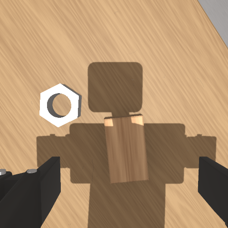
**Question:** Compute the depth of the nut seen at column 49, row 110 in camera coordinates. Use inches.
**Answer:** approximately 7.4 in

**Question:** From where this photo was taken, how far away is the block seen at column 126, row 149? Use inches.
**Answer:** approximately 7.3 in

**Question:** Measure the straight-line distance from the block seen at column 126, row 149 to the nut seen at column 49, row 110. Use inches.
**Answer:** approximately 2.9 in

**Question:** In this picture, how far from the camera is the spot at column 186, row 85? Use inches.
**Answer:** approximately 7.8 in

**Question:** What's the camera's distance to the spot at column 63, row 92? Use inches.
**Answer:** approximately 7.2 in

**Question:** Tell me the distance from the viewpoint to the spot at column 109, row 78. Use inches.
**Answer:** approximately 7.8 in

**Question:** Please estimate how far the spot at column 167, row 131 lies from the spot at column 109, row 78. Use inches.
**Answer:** approximately 2.8 in

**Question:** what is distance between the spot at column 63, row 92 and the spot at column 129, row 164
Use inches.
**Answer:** approximately 3.2 in

